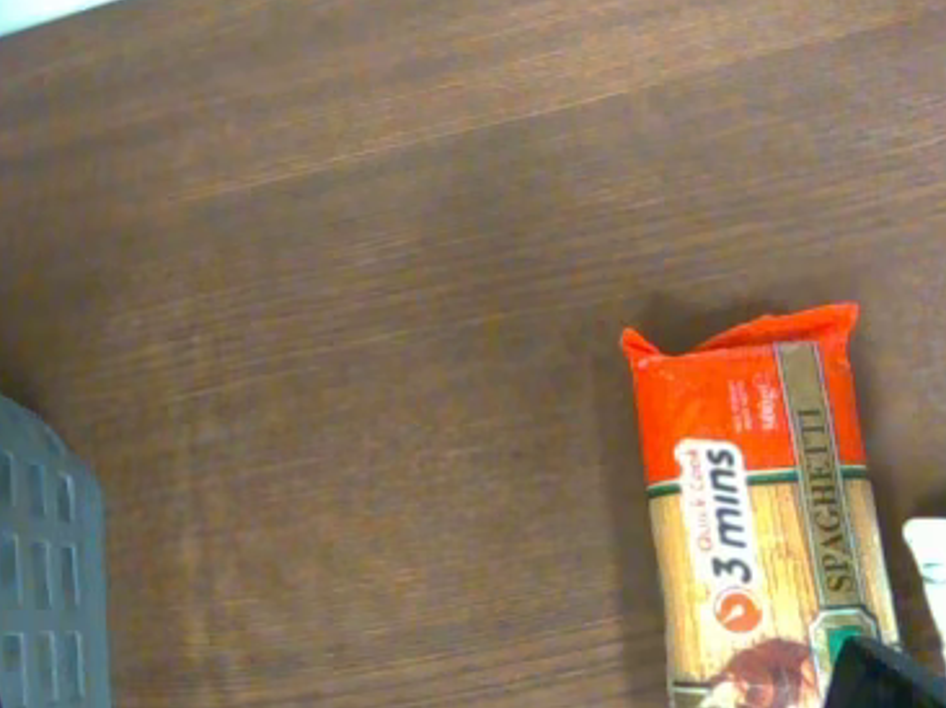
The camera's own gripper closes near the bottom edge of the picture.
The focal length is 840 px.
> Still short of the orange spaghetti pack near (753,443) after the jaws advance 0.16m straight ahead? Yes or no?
Yes
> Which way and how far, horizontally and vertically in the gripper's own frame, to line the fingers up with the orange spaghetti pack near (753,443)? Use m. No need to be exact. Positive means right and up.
0.13, -0.09
